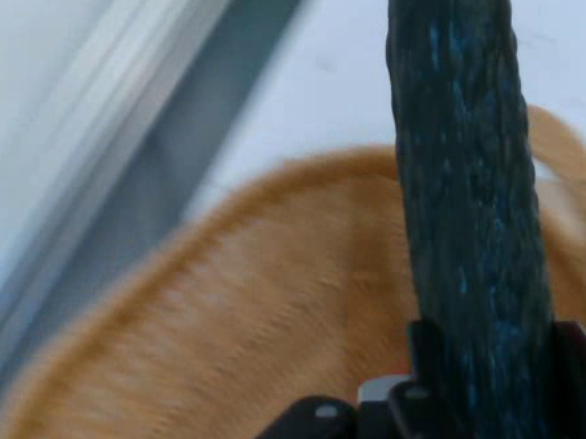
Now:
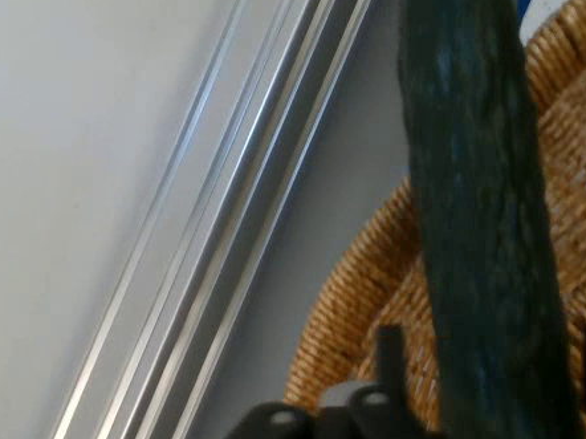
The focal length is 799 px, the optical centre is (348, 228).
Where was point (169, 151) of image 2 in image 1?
out of view
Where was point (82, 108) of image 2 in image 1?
out of view
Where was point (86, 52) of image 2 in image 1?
out of view
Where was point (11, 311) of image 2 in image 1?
out of view
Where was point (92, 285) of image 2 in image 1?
out of view
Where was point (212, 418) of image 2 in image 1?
out of view
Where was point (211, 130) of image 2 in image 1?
out of view
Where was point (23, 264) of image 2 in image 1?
out of view
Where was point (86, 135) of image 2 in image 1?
out of view
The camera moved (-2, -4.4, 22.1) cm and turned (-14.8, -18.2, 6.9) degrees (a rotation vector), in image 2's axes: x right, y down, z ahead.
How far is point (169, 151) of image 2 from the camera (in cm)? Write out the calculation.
Same point in image 1: out of view, so can't triangulate
Depth by eye ≈ 44.8 cm
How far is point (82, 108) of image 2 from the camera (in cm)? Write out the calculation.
Same point in image 1: out of view, so can't triangulate
Depth by eye ≈ 41.6 cm
